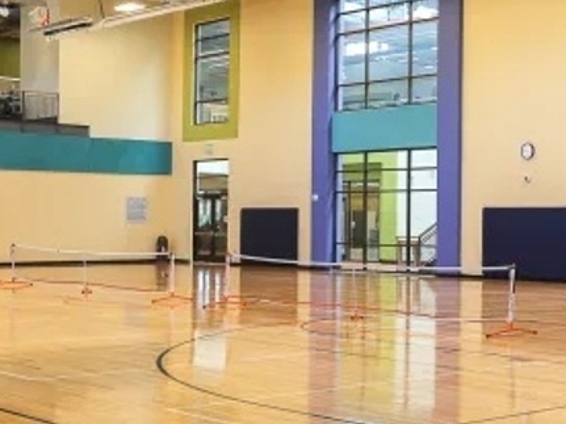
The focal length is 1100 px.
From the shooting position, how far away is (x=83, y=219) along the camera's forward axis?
115ft

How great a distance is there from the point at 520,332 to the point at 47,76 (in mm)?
23572

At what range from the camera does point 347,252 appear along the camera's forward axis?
31044mm

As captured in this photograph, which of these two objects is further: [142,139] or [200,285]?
[142,139]

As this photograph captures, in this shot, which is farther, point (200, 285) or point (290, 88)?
point (290, 88)

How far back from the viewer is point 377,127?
29670 mm

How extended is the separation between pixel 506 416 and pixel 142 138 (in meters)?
28.7

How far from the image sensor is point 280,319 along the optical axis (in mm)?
16888

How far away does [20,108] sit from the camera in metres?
34.6

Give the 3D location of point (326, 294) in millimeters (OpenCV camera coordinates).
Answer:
(875, 1618, 21824)

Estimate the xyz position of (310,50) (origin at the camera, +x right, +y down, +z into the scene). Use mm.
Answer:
(813, -4678, 31785)

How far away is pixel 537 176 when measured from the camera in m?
25.5

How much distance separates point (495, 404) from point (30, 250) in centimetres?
2579

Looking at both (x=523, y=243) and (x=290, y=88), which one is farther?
(x=290, y=88)

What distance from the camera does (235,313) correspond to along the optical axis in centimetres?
1796

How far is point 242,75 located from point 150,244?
657 centimetres

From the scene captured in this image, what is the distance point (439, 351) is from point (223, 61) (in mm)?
23605

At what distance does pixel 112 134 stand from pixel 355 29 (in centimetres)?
921

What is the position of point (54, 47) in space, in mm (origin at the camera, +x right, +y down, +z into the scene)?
(-6996, -5108, 34919)

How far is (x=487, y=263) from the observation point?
26419 millimetres

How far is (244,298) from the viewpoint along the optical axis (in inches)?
826
